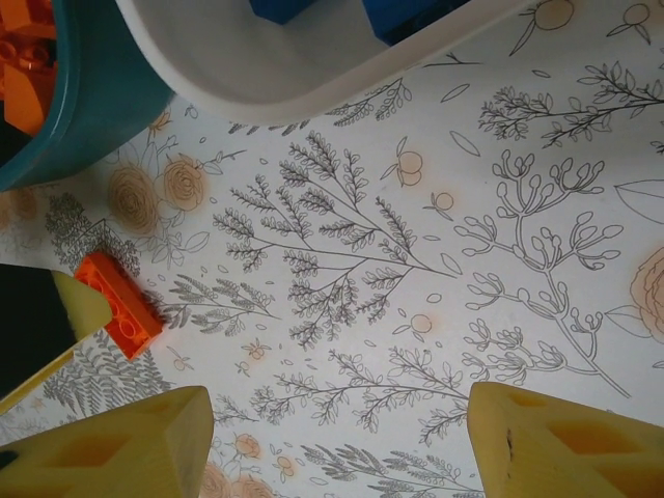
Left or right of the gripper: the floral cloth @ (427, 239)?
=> right
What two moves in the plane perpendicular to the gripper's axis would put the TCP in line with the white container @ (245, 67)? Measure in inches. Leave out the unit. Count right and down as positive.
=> (-1.2, -2.7)
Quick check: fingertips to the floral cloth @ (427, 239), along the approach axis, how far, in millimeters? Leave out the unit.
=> 83
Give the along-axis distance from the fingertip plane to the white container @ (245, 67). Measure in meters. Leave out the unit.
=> 0.078
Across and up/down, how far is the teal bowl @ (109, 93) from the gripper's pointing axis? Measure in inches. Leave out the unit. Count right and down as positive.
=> (-3.7, -2.3)
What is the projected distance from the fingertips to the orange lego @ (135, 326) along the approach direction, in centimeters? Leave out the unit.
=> 13.1
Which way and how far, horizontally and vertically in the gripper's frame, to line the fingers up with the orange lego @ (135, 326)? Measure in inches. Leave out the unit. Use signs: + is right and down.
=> (-4.7, 2.9)
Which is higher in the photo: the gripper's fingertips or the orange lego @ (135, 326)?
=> the orange lego @ (135, 326)
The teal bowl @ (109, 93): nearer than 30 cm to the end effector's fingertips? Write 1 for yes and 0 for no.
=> 1
